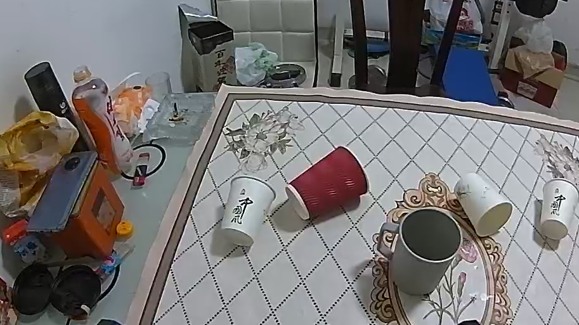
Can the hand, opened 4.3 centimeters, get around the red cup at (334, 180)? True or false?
false
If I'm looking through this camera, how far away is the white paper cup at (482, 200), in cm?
That's 55.0 centimeters.
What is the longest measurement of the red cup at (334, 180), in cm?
I'd put the red cup at (334, 180) at 11.8 centimeters.
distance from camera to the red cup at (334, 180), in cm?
Depth: 58.4 centimeters.
